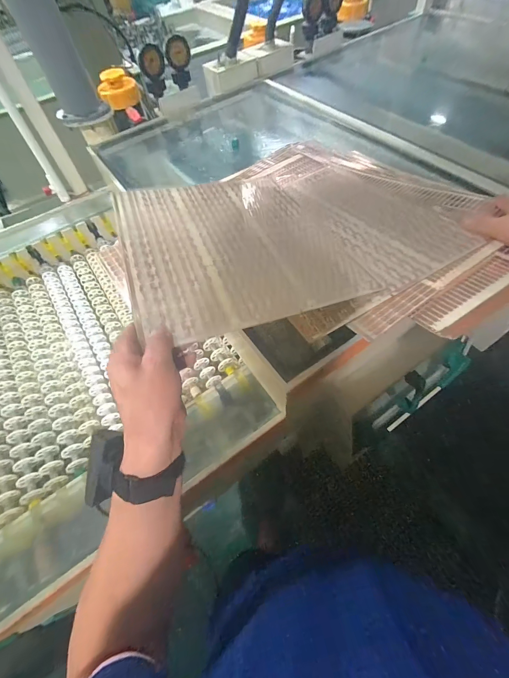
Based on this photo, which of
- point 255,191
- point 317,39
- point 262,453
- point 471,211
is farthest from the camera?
point 317,39

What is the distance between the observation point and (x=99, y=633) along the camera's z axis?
0.889ft

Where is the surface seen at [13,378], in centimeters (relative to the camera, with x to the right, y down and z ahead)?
(-57.0, 9.3, 68.3)

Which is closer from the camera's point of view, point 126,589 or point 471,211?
point 126,589

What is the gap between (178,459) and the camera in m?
0.313

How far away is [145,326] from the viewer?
0.337 meters

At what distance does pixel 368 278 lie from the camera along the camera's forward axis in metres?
0.418

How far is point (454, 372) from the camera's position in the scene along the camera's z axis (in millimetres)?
697

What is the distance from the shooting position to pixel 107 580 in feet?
0.928

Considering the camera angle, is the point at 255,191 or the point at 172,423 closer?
the point at 172,423

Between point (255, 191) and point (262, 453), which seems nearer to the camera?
point (255, 191)

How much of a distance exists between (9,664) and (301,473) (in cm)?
57.0

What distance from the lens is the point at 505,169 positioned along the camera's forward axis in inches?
26.03

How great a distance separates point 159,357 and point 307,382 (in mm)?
235

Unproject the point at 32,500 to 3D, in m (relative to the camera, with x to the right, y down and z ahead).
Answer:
(-0.417, 0.304, 0.542)

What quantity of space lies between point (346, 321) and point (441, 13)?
1.637 metres

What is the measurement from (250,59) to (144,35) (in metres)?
1.419

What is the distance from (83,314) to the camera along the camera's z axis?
2.514 ft

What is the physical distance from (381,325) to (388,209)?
0.279 m

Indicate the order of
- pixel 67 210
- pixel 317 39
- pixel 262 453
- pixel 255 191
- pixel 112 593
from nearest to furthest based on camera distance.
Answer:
pixel 112 593 < pixel 255 191 < pixel 262 453 < pixel 67 210 < pixel 317 39

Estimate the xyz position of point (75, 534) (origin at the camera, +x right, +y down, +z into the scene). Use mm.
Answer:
(-286, 313, 461)

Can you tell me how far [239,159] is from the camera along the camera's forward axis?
812 mm

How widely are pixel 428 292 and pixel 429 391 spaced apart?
473 mm
